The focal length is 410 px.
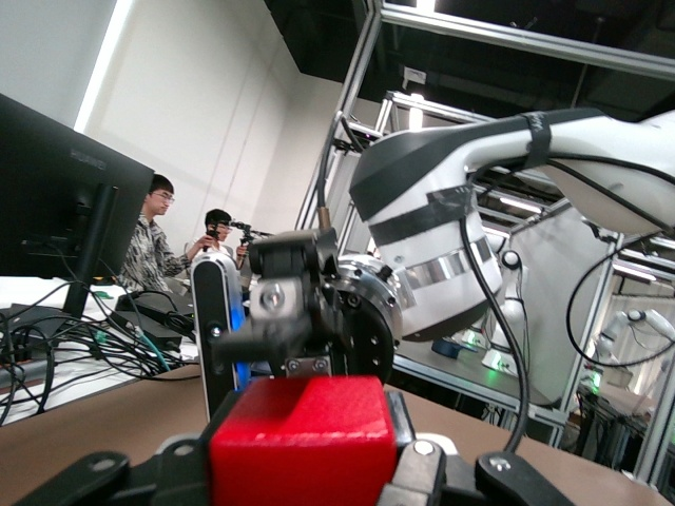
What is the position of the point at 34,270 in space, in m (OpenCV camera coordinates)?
(-0.632, 0.026, 0.835)

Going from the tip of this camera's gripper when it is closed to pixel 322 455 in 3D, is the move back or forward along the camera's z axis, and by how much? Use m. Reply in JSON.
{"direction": "back", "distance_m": 0.062}

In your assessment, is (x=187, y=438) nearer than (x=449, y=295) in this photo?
Yes

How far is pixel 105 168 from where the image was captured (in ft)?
3.112

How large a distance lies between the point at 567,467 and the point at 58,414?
1.167 meters

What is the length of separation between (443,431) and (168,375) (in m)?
0.689

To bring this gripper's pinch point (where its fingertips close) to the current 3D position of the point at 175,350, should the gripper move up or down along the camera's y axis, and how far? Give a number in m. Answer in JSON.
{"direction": "down", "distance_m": 0.161}

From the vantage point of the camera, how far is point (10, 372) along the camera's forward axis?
589 mm

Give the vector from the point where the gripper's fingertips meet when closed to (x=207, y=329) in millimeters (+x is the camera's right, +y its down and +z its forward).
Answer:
(-67, -21, 72)

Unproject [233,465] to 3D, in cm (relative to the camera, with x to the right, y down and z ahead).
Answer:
(-2.7, 5.2, 10.1)

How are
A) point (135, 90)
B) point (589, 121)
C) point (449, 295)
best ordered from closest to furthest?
point (449, 295)
point (589, 121)
point (135, 90)

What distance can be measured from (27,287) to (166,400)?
23.77 inches

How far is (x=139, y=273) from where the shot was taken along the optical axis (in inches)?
94.36

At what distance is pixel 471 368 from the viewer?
85.60 inches

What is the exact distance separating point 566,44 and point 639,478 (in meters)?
1.326

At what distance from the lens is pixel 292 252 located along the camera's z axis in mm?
154

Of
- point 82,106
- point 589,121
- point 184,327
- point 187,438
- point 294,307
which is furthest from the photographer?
point 82,106

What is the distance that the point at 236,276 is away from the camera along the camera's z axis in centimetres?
25.0

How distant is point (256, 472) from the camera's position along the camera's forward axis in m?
0.102

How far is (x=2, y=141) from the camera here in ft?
2.322

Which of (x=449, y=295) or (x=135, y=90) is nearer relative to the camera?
(x=449, y=295)

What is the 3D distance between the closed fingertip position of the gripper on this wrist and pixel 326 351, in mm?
49

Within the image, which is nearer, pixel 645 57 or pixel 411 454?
pixel 411 454

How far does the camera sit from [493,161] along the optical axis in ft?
1.219

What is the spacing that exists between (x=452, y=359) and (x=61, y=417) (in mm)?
1987

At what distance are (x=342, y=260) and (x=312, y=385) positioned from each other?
0.597 ft

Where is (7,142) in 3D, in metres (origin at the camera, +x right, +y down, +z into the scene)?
(-0.588, -0.203, 0.716)
